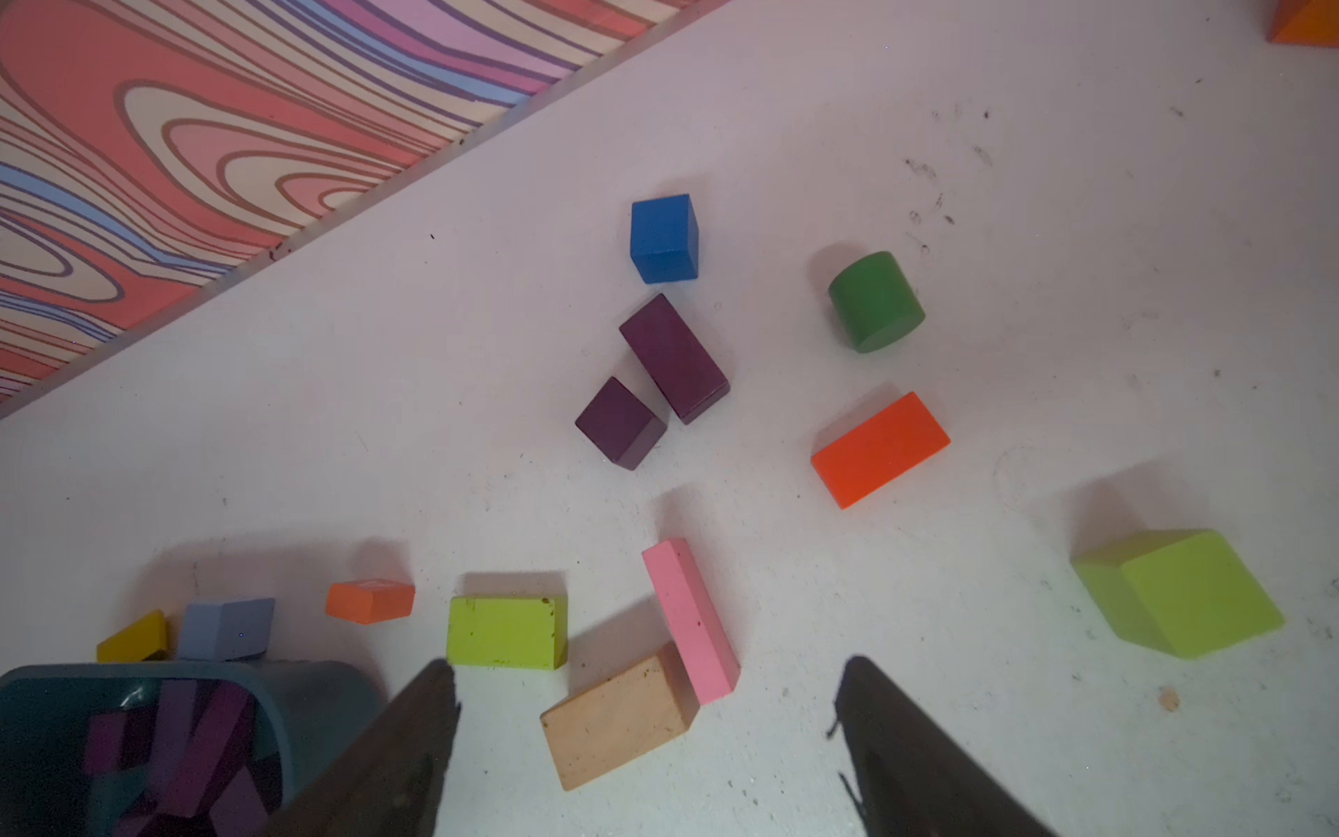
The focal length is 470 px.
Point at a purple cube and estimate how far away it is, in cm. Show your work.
Position in the image: (621, 423)
Edge pixels: (598, 449), (641, 401)
Size in the image = √((641 - 598)² + (449 - 401)²) = 64 px
Real size ≈ 3.0 cm
Depth = focal length × real size / size in the image = 470 × 3.0 / 64 = 22.0 cm
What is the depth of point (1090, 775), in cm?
17.2
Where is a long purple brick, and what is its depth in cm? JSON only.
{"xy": [673, 358], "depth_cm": 23.7}
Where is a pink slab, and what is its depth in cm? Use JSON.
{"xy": [691, 618], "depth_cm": 19.7}
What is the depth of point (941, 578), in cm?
19.8
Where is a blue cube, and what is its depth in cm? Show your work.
Position in the image: (662, 236)
Edge pixels: (631, 242), (698, 236)
Size in the image = √((698 - 631)² + (242 - 236)²) = 67 px
Real size ≈ 3.5 cm
Depth = focal length × real size / size in the image = 470 × 3.5 / 67 = 24.6 cm
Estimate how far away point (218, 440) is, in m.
0.346
